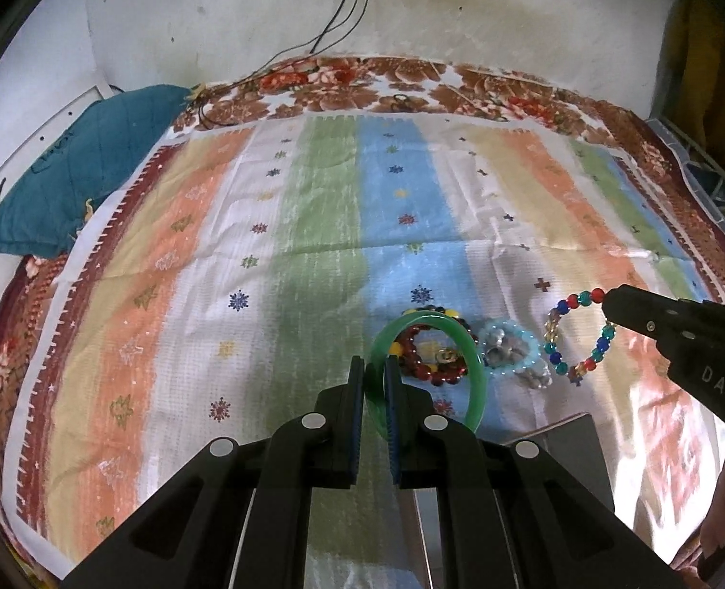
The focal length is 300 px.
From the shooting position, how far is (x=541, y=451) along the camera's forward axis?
0.06 metres

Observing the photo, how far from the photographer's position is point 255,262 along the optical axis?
1.062 feet

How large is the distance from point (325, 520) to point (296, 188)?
39.8cm

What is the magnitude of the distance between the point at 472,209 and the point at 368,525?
1.242ft

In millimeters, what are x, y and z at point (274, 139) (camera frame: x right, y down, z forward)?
(-170, -295, 493)

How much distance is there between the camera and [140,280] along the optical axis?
0.31m

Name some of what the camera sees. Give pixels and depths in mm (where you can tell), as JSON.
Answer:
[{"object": "striped cloth", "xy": [320, 217], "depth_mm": 365}, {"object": "teal cushion", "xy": [80, 169]}, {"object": "green bangle", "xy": [470, 347]}, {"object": "pale blue bead bracelet", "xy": [525, 345]}]

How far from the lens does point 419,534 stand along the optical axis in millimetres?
122

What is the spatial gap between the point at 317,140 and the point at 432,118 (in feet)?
0.87

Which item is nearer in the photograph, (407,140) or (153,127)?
(407,140)

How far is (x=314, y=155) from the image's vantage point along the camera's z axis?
17.81 inches

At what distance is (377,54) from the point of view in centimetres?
65.6

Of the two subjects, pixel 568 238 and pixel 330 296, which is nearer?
pixel 330 296

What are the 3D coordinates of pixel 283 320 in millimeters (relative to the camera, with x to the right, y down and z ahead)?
(-77, 25, 281)

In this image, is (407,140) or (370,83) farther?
(370,83)

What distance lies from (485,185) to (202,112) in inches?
28.58

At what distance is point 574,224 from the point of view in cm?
36.0

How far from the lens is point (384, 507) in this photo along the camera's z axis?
0.18 meters
